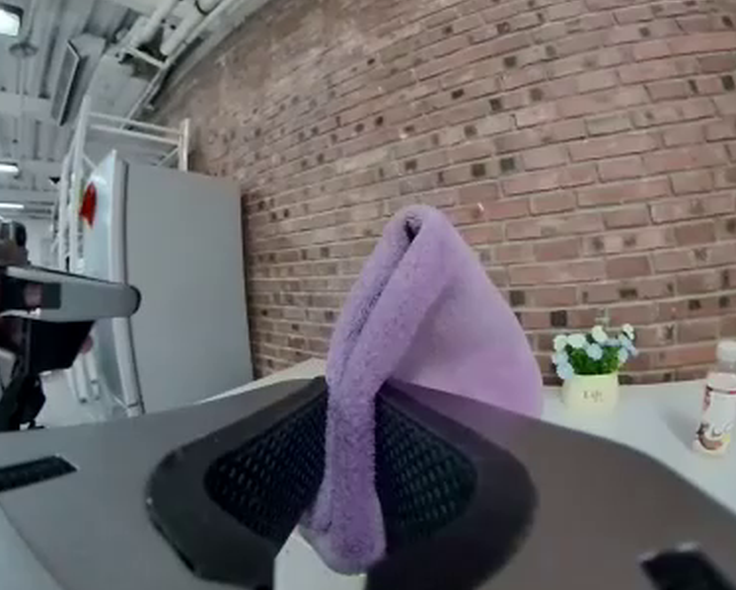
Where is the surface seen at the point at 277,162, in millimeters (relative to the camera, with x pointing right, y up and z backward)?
(-382, 543, -1119)

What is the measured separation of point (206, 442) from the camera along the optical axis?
0.206 feet

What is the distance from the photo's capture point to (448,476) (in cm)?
7.2

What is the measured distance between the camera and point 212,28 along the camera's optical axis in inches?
47.49

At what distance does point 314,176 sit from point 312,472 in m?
1.063

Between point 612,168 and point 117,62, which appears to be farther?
point 117,62

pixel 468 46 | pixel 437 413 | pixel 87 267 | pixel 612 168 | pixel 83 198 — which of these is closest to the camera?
pixel 437 413

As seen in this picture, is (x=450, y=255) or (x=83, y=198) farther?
(x=83, y=198)

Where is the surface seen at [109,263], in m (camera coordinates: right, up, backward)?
(-0.803, 0.062, -0.743)

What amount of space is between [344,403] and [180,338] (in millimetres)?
1098

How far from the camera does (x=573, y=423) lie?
0.539 meters

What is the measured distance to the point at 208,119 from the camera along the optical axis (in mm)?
1370

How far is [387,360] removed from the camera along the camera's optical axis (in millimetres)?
104

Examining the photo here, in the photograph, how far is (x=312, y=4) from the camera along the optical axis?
2.946 feet

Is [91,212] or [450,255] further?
[91,212]

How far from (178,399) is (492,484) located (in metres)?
1.203

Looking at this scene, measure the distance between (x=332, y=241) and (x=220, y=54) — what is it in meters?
1.447

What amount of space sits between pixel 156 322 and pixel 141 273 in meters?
0.177

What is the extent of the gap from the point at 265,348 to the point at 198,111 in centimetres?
146.3

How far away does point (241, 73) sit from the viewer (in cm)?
117.5

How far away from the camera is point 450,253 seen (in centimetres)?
10.5

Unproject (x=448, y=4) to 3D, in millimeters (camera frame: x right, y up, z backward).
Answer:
(279, 901, -652)

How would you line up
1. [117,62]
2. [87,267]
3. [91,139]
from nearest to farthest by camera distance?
[87,267]
[91,139]
[117,62]
